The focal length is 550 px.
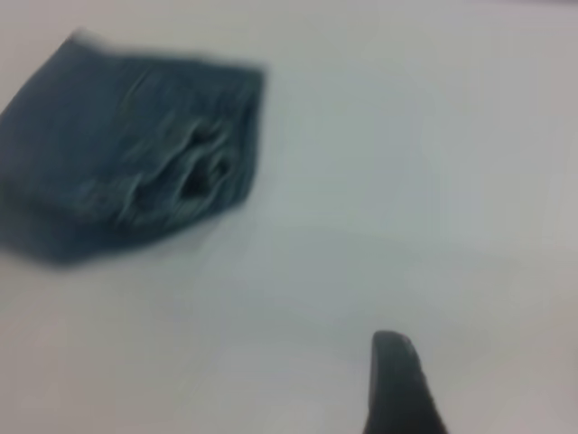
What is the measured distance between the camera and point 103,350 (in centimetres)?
43.7

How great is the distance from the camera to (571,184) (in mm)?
513

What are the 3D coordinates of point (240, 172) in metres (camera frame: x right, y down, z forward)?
(-0.042, -0.048, 0.529)

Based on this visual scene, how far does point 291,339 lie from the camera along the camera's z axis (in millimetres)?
438

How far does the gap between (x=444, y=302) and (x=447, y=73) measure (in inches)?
10.70

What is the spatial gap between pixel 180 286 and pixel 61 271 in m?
0.10

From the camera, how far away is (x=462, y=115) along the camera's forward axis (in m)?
0.56

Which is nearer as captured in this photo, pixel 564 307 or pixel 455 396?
pixel 455 396

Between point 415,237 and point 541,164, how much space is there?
5.94 inches

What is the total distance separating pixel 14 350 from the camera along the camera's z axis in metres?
0.44

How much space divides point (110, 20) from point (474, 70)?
42.3 centimetres

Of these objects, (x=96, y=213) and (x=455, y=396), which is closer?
(x=455, y=396)

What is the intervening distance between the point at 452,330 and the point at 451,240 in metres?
0.09

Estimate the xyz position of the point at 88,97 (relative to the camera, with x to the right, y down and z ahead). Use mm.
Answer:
(-195, -125, 554)

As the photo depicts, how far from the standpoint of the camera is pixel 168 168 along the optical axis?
46.8cm

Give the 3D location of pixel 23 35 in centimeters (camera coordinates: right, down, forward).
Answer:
(-30.3, -21.7, 64.6)

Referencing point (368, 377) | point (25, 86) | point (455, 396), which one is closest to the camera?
point (455, 396)

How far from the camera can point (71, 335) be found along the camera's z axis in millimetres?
444

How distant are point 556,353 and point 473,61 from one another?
329 mm

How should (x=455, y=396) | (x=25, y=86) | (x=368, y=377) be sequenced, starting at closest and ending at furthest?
(x=455, y=396)
(x=368, y=377)
(x=25, y=86)

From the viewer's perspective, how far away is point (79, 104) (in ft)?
1.80

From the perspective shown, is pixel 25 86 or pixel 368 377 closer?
pixel 368 377

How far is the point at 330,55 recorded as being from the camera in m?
0.62
